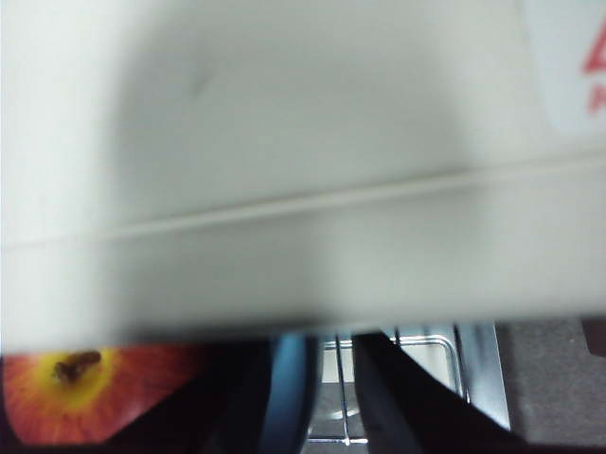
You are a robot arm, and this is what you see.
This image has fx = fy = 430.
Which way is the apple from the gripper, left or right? Left
